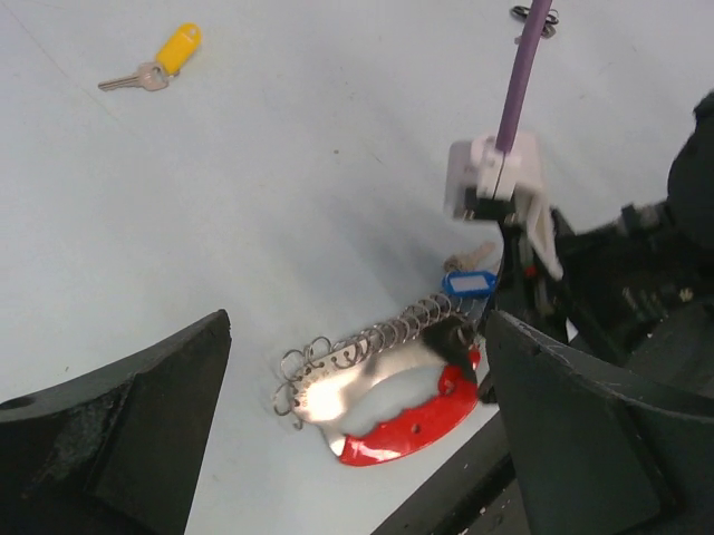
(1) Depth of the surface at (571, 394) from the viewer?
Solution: 0.090 m
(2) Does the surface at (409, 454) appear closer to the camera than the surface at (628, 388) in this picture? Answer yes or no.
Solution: No
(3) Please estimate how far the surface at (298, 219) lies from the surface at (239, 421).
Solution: 0.157 m
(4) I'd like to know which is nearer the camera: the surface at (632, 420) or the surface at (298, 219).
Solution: The surface at (632, 420)
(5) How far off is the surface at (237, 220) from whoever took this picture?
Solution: 0.338 m
